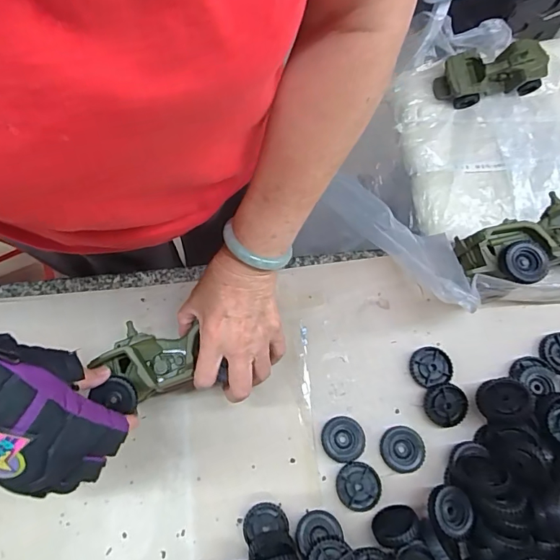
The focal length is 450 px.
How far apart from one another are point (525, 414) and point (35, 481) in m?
0.44

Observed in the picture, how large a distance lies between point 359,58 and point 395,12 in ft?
0.11

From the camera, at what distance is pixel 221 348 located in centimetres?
41.6

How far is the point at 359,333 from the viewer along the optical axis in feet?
1.74

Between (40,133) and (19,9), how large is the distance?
4.8cm

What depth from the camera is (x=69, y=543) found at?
456 mm

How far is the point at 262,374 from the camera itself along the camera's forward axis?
443 mm

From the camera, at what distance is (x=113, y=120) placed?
19.1cm

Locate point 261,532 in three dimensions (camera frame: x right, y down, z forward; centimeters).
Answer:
(-1.9, 24.8, 45.9)

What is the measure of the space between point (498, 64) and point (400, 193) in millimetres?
296

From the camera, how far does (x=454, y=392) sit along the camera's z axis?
1.612 ft

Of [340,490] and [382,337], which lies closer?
[340,490]

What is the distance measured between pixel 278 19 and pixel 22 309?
0.47m

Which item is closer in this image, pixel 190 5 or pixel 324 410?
pixel 190 5

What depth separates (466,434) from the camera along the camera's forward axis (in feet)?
1.63

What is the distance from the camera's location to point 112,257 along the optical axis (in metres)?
0.55

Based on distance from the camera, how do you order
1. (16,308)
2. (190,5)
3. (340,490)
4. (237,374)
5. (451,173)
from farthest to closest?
(451,173) > (16,308) > (340,490) > (237,374) > (190,5)

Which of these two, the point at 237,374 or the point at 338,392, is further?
the point at 338,392

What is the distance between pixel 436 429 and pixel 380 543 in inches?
4.93

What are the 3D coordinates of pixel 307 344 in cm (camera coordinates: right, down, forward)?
(3.1, 7.2, 51.8)

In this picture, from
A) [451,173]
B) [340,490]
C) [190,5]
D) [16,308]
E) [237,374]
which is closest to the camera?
[190,5]

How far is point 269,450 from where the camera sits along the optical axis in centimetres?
48.5

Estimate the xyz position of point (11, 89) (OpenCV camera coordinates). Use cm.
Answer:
(-10.1, -7.2, 16.2)
